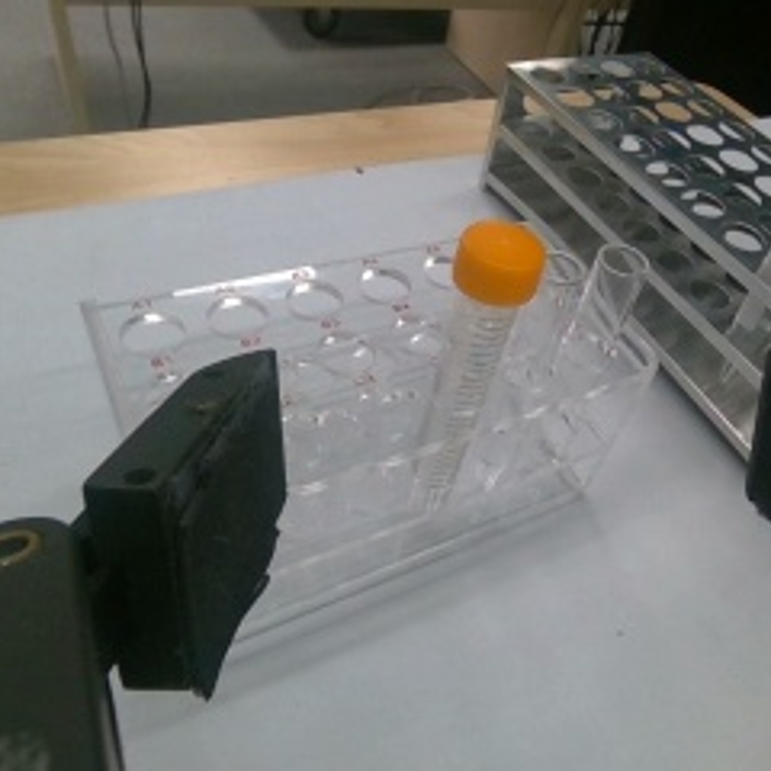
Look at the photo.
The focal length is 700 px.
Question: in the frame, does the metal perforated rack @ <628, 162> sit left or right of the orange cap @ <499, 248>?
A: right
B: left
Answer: A

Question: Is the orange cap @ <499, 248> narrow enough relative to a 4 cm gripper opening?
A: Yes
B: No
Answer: A

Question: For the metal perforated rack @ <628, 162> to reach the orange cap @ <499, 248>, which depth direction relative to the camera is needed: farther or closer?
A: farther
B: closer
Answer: B

